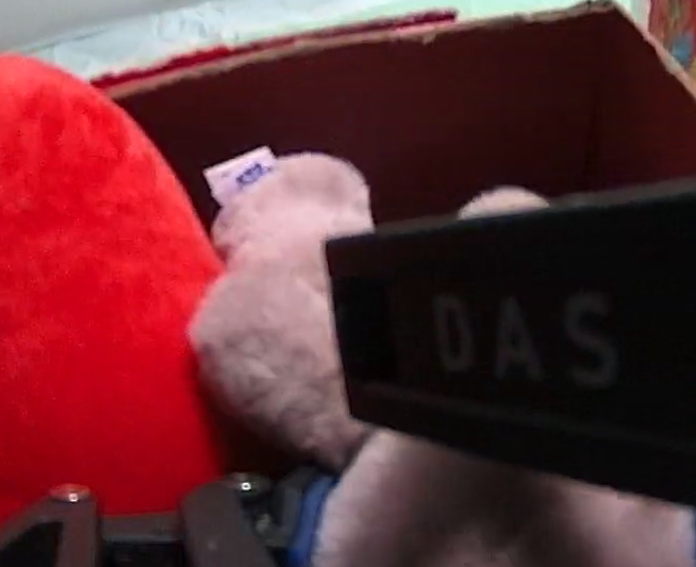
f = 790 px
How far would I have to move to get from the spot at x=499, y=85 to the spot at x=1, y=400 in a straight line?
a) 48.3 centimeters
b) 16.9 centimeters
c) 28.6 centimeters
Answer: b
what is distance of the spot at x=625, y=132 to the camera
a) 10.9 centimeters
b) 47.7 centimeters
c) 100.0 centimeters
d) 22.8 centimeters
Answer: d
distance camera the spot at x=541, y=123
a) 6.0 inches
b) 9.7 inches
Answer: b
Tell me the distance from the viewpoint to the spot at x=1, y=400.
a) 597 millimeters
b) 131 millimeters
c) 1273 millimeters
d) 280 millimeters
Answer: b
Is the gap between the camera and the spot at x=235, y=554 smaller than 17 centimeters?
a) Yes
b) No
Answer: a
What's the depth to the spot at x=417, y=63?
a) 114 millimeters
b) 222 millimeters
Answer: b
